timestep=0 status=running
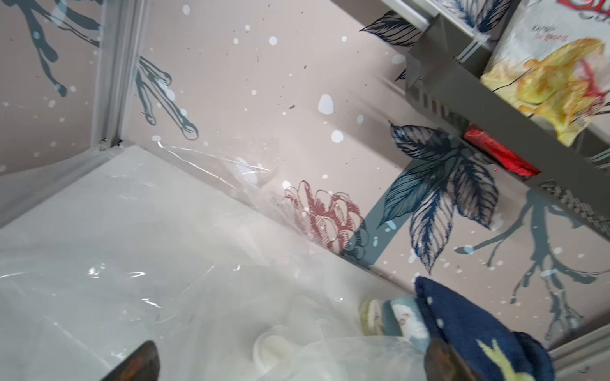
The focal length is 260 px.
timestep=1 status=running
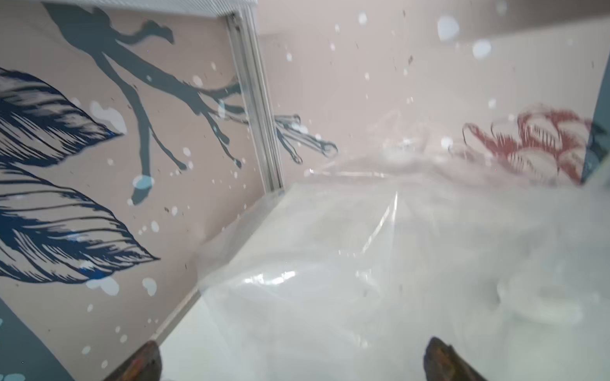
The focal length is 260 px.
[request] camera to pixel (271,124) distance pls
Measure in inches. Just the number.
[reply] 23.2
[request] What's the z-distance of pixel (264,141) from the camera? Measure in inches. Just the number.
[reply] 23.3
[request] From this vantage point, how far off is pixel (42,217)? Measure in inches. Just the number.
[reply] 9.4
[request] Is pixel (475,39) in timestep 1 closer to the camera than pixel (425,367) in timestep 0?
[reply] No.
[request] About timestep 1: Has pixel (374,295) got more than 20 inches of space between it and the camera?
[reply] No.
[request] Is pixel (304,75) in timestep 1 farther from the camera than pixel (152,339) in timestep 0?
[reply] Yes.
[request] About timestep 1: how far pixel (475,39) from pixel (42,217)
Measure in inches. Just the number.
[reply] 24.0
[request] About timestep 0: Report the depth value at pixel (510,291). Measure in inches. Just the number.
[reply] 26.7
